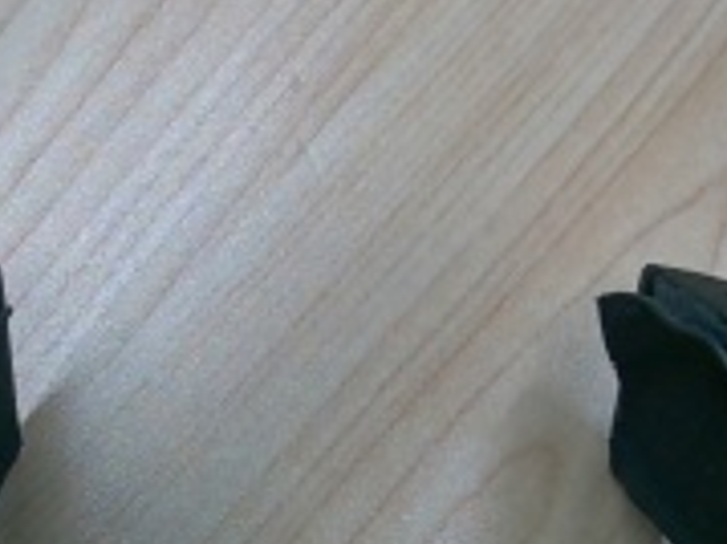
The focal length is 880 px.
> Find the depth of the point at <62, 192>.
4.5 inches
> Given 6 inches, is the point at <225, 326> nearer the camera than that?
yep
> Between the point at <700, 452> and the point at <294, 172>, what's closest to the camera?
the point at <700, 452>
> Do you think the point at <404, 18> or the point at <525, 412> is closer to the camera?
the point at <525, 412>
